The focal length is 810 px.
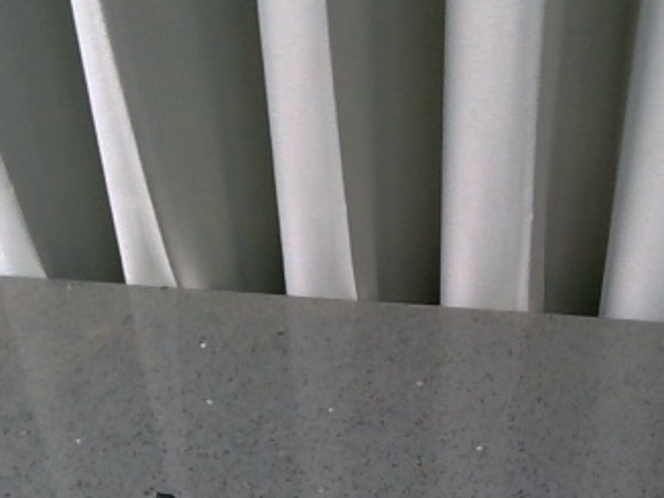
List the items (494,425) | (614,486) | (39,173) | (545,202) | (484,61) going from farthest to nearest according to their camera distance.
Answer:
1. (39,173)
2. (545,202)
3. (484,61)
4. (494,425)
5. (614,486)

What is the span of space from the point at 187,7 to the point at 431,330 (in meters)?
0.29

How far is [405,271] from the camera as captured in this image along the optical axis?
0.69 meters

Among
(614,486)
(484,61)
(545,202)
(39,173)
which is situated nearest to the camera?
(614,486)

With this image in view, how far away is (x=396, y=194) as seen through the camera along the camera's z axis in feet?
2.16

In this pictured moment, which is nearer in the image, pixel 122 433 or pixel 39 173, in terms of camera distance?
pixel 122 433

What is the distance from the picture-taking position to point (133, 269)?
716 mm

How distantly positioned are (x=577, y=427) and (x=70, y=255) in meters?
0.47

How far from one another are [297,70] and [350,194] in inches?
3.85

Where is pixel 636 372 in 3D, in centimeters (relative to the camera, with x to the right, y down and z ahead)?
(22.0, 8.8, 55.9)

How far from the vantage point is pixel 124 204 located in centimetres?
67.5

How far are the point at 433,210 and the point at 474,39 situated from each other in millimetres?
155

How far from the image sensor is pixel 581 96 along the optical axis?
587 mm

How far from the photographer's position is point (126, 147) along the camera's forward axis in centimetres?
63.9

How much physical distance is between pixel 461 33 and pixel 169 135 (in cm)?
23.2

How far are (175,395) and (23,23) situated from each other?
0.30 metres

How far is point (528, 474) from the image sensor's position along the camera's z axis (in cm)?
46.4

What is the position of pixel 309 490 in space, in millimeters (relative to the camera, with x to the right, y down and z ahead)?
(-13, 140, 463)

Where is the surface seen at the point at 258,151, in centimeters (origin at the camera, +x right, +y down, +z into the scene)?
(-5.8, -7.8, 69.4)

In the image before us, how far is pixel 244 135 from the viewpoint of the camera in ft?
2.22

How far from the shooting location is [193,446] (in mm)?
509

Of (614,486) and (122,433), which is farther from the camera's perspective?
(122,433)

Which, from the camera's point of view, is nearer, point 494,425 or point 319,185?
point 494,425
